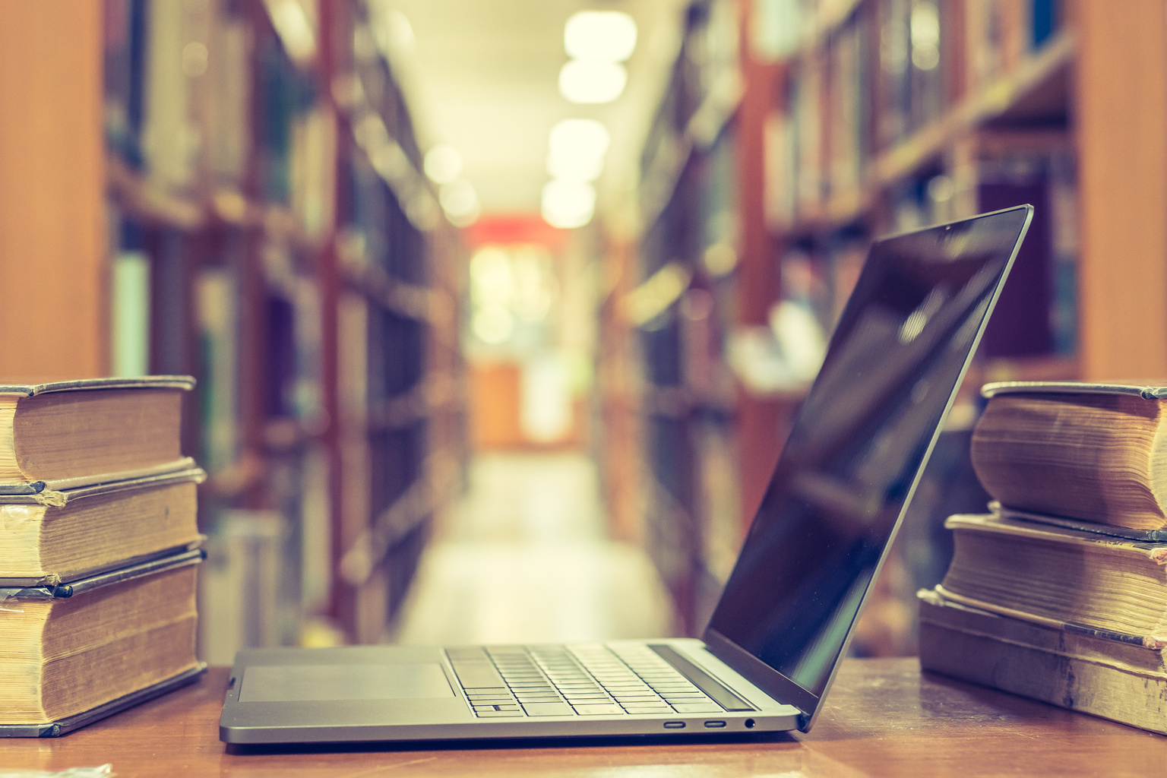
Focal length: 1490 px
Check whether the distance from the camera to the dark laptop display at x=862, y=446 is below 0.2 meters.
no

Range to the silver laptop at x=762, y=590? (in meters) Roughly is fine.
0.61 meters

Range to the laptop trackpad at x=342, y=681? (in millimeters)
582 millimeters

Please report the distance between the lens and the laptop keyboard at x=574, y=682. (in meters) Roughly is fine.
0.58 meters

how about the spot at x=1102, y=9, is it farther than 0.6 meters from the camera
yes

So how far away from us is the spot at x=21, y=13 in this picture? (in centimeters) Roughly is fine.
80 centimeters

